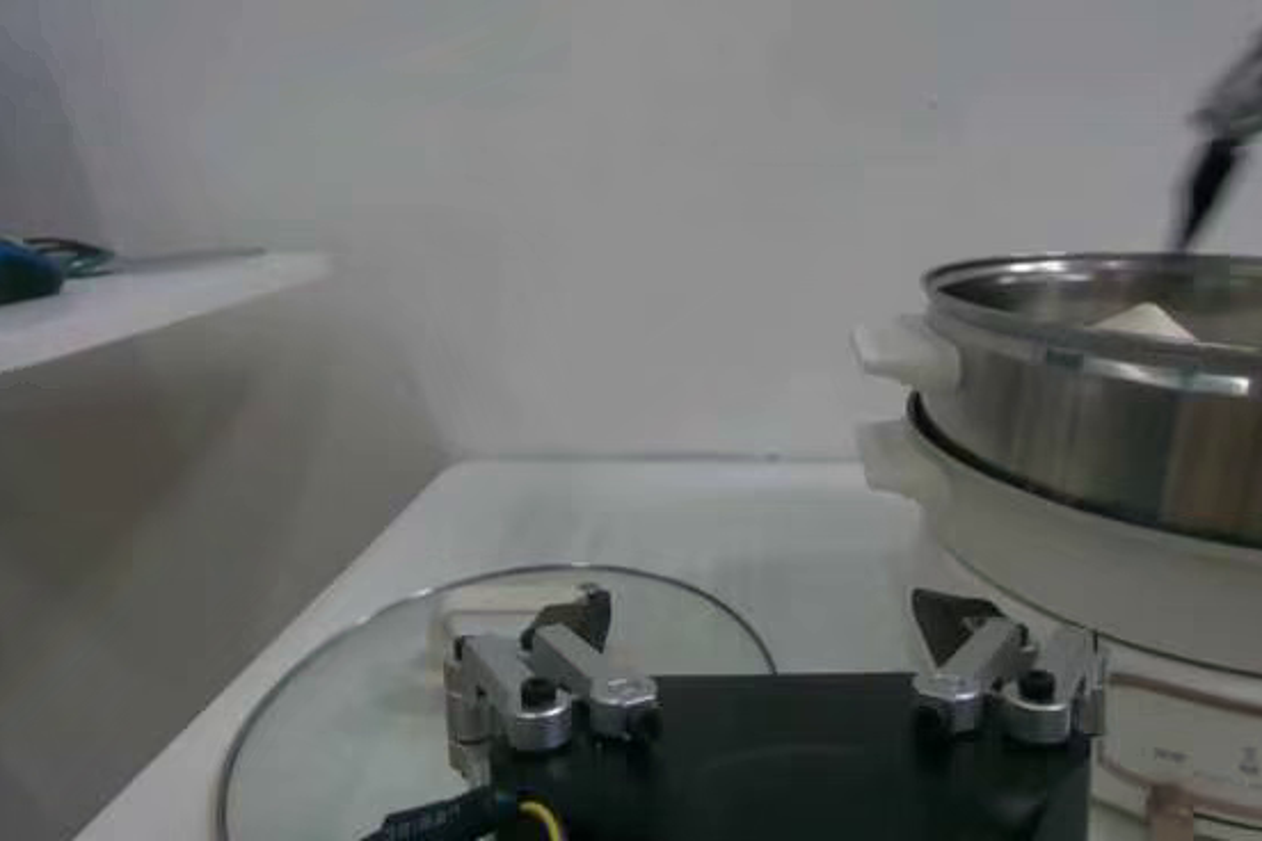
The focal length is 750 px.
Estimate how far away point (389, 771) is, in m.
0.366
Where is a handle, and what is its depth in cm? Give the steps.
Pixel: (904, 350)
Opposite edges: (856, 353), (959, 353)
Size in the image = 959 - 856 = 103 px
Actual size ≈ 4.8 cm
Distance = focal length · actual size / size in the image = 750 · 4.8 / 103 = 35.0 cm
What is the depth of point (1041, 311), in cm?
48.1
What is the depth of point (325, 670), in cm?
43.7
